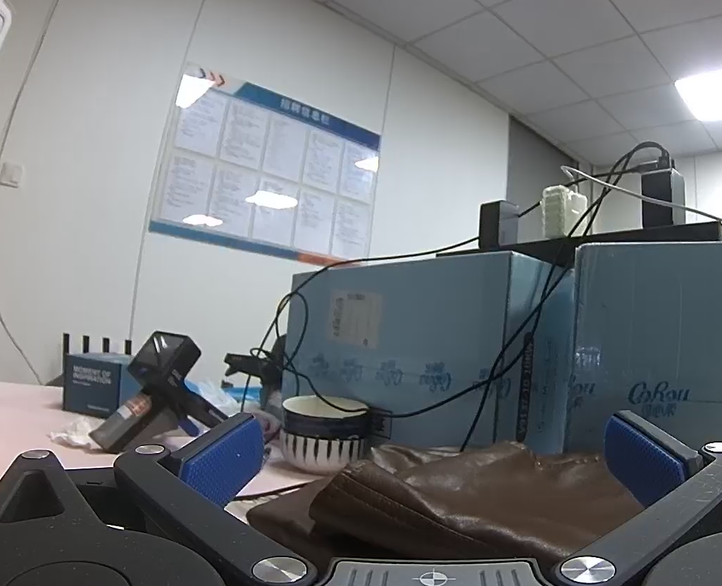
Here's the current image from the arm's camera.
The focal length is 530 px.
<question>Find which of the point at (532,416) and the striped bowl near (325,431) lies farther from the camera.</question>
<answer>The striped bowl near (325,431)</answer>
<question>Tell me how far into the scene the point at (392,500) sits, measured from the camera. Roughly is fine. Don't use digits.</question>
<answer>Two hundred forty-nine millimetres</answer>
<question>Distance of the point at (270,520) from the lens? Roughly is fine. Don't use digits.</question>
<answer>Two hundred ninety-four millimetres</answer>
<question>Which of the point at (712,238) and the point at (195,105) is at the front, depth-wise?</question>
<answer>The point at (712,238)</answer>
